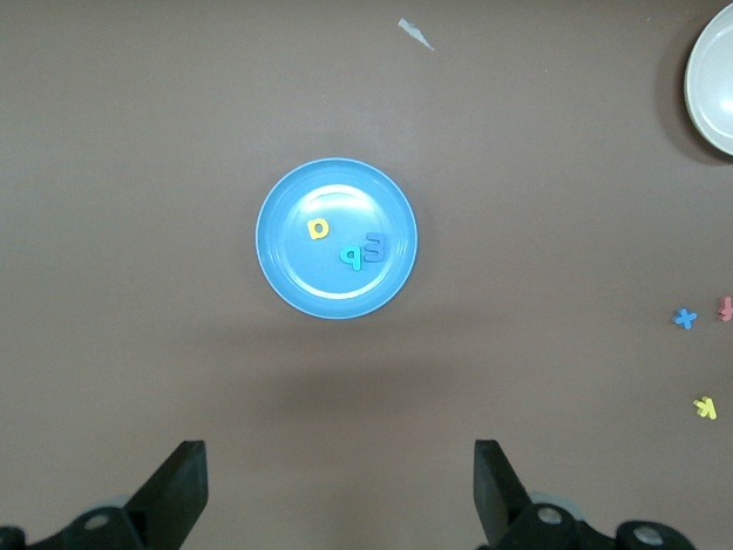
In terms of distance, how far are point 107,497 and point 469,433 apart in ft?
1.641

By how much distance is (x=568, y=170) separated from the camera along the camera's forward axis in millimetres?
583

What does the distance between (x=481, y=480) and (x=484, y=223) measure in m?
0.482

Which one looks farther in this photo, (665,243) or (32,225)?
(665,243)

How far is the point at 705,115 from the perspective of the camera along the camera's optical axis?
57.0cm

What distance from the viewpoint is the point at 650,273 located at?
1.988ft

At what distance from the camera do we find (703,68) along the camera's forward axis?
1.843 feet

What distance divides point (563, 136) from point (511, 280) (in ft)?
0.642

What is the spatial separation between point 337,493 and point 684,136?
2.180 ft

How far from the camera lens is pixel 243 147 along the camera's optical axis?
0.562 meters

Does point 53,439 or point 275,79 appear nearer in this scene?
point 275,79

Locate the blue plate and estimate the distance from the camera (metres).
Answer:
(314, 284), 0.581 metres

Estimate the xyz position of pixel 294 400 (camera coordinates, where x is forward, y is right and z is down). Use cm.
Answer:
(60.5, -9.5, 16.7)

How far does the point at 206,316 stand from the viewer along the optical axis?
586 mm

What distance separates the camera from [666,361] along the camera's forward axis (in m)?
0.623

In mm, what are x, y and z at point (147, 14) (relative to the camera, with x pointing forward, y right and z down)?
(538, -260, -309)

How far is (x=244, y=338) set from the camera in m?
0.592
